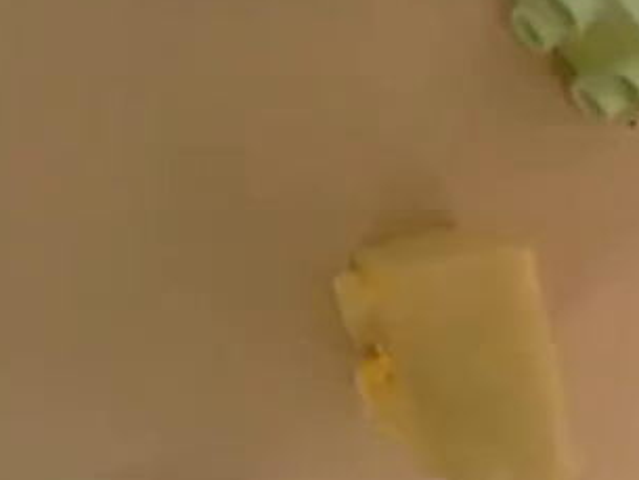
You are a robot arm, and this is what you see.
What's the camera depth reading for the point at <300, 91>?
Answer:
Around 150 mm
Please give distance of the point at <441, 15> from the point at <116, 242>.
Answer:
Around 72 mm
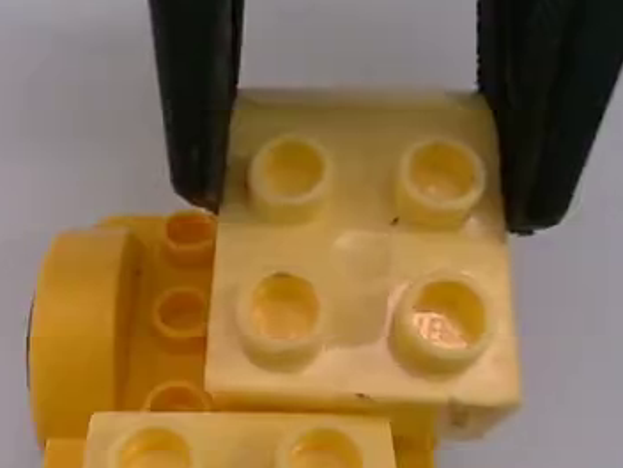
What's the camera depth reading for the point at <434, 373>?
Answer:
Around 71 mm
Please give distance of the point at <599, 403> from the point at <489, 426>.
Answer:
Around 56 mm
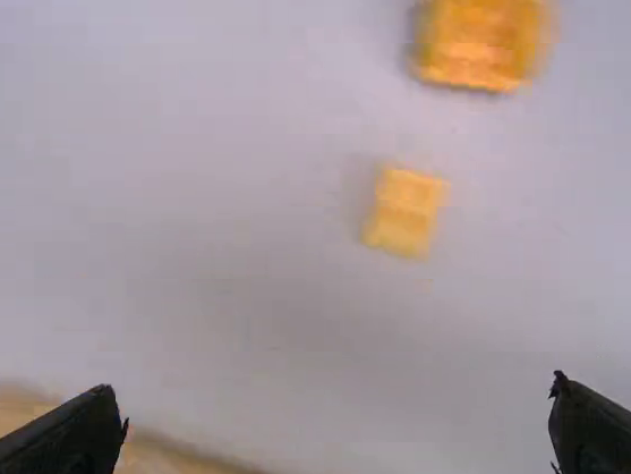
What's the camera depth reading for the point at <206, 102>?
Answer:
Around 250 mm
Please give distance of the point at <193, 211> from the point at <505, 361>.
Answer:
Around 208 mm
